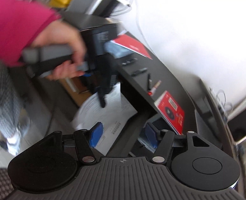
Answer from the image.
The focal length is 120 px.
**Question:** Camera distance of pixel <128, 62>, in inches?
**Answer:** 16 in

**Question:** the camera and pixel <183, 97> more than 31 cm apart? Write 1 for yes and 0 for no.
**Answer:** 1

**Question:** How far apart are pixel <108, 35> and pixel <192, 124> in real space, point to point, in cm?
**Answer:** 49 cm

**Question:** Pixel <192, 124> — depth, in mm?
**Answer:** 458 mm

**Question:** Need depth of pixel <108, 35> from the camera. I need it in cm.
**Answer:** 18 cm

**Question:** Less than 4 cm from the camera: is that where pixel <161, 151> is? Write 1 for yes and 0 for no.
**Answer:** 0

